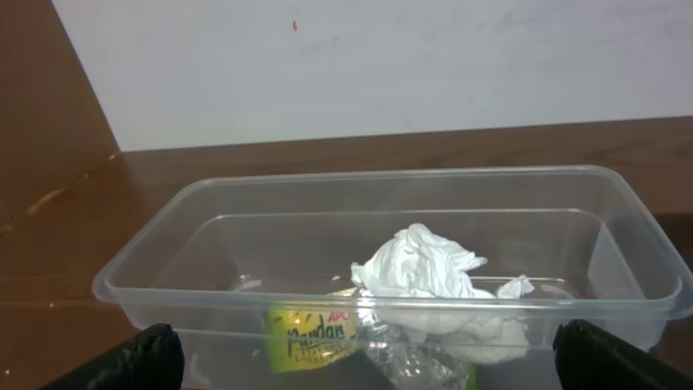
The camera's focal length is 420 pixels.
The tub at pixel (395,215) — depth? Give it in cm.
Estimated at 32.1 cm.
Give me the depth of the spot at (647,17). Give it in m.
Its depth is about 0.481 m.
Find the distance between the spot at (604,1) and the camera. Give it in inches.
Looks like 19.0 in.
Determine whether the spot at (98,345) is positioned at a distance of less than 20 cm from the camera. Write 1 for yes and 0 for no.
0
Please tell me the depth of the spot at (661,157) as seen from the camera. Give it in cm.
Somewhere near 45.3 cm.
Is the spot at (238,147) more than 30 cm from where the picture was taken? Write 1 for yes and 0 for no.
1
